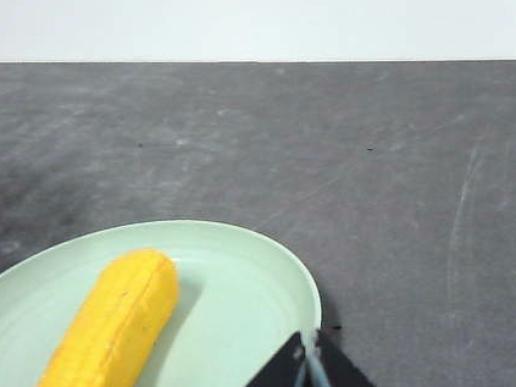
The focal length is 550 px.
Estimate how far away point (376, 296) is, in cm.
33.8
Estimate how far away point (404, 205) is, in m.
0.43
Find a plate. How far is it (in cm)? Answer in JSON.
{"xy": [261, 300], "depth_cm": 32.8}
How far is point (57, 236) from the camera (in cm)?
41.4
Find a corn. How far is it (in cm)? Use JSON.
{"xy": [110, 344], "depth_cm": 25.7}
